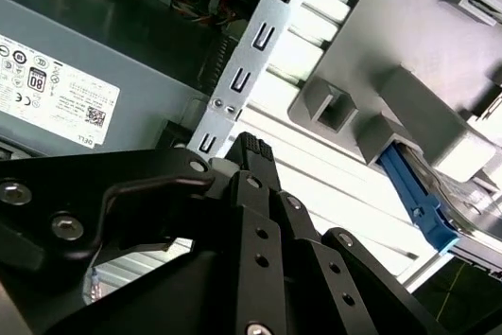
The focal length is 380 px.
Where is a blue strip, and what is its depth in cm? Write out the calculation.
Pixel: (421, 203)
Edges: (405, 208), (426, 192)
Apparent span = sqrt((426 - 405)^2 + (208 - 192)^2) = 26 px
Physical span: about 1.9 cm
Distance from the camera = focal length * physical span / apparent span = 380 * 1.9 / 26 = 27.8 cm
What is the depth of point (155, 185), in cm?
9.8
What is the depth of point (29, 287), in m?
0.069
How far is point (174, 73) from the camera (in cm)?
19.8
